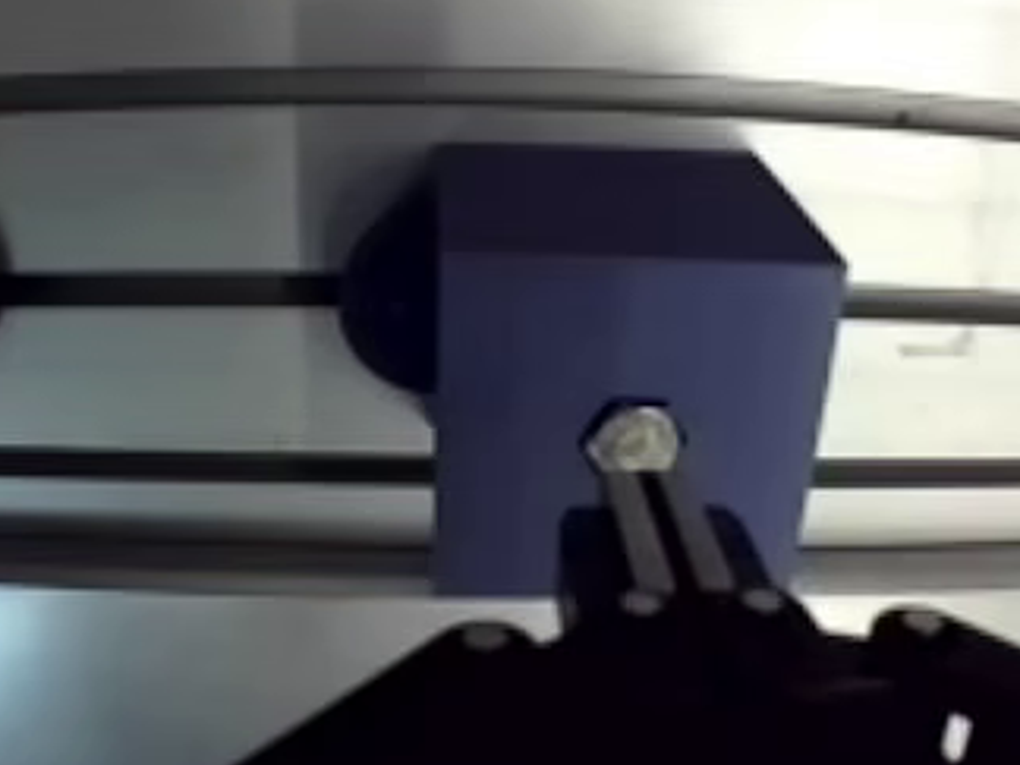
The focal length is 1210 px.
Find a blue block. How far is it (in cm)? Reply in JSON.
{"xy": [640, 269], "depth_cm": 21.0}
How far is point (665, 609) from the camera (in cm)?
13.5
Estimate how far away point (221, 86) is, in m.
0.271
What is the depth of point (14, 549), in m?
0.321
